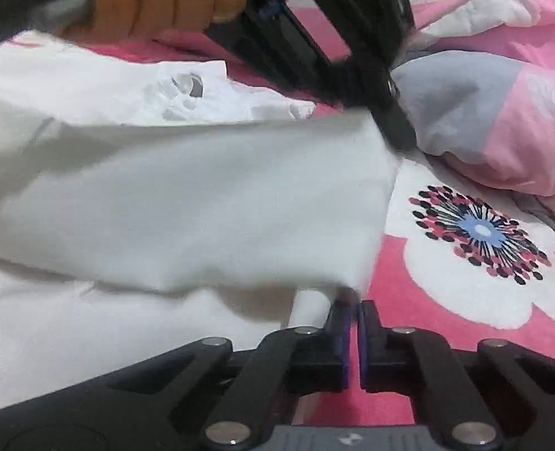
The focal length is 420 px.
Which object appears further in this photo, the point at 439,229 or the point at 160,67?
the point at 160,67

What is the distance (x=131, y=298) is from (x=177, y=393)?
9.5cm

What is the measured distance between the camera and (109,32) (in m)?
0.137

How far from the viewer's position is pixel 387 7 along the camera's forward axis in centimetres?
15.9

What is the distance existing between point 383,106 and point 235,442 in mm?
183

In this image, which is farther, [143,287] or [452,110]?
[452,110]

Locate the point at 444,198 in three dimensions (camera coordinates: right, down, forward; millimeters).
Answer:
(153, -25, 362)

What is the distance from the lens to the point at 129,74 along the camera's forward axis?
1.138 feet

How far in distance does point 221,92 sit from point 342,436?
373 millimetres

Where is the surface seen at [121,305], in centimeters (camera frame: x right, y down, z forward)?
(-6.3, 3.2, 15.8)

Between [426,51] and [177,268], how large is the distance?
384 millimetres

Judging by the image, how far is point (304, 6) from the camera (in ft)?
1.312

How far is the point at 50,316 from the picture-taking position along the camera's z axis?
5.89 inches

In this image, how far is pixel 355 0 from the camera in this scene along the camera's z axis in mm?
166

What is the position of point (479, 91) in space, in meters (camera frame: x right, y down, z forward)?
(0.198, -0.135, 0.367)

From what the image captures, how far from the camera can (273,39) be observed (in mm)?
202

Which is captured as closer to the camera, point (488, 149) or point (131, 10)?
point (131, 10)

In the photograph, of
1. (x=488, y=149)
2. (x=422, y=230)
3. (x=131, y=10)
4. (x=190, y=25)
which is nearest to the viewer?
(x=131, y=10)

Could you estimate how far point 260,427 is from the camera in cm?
6.3

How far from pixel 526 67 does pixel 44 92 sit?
0.474m

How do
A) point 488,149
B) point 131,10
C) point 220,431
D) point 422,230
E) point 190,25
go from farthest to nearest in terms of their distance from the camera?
point 488,149 > point 422,230 > point 190,25 > point 131,10 > point 220,431

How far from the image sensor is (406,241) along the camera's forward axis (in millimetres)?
286

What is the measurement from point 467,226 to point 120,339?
0.951 ft
